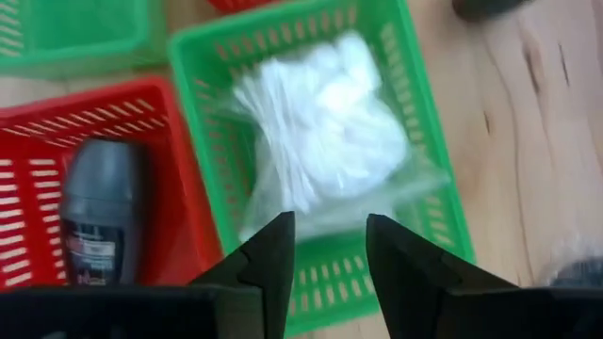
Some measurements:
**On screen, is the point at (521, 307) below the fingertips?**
yes

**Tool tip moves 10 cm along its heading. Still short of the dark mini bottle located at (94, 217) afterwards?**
no

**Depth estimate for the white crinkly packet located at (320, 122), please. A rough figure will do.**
about 15 cm

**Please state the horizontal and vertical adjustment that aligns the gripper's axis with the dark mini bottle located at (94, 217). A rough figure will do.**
left: 12 cm; down: 2 cm

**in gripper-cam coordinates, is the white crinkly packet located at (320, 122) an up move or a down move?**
up

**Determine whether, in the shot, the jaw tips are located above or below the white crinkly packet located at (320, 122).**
below

